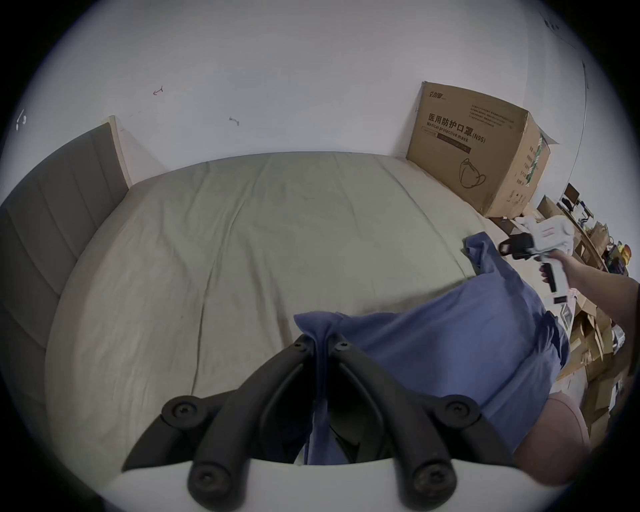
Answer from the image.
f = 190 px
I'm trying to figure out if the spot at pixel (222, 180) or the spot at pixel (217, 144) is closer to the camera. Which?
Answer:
The spot at pixel (222, 180) is closest.
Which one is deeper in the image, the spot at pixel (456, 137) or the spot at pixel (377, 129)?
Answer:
It's the spot at pixel (377, 129).
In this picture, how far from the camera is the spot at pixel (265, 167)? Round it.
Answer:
About 62cm from the camera.
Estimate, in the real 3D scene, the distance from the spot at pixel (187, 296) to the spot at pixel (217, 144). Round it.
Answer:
Just about 73cm.
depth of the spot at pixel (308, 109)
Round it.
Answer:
67cm, roughly.
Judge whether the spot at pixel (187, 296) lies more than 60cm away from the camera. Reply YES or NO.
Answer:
NO
